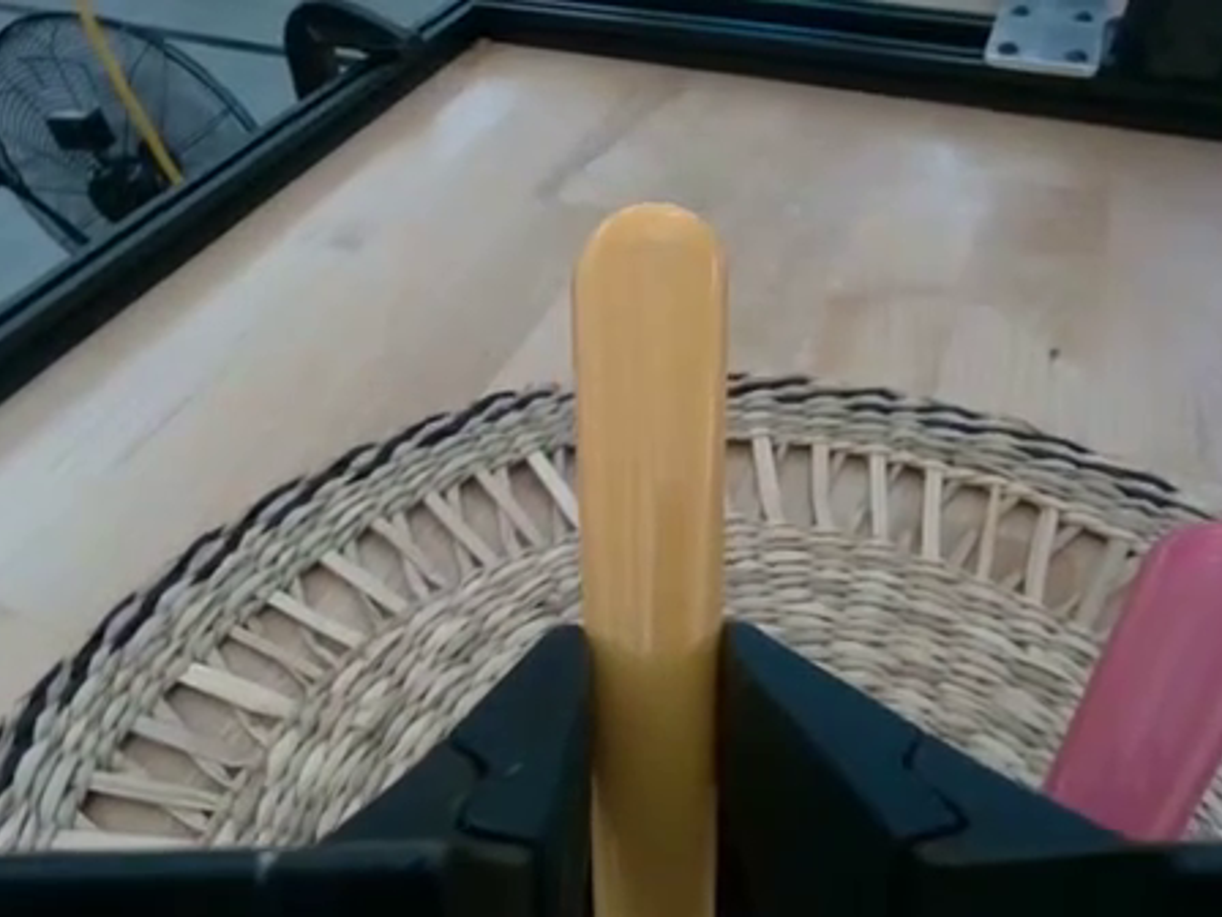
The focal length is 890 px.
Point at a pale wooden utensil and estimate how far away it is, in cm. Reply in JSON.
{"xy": [650, 410], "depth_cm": 10.1}
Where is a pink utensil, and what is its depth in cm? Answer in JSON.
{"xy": [1174, 678], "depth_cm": 11.9}
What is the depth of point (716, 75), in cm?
47.2
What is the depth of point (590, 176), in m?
0.405
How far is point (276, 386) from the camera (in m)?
0.314
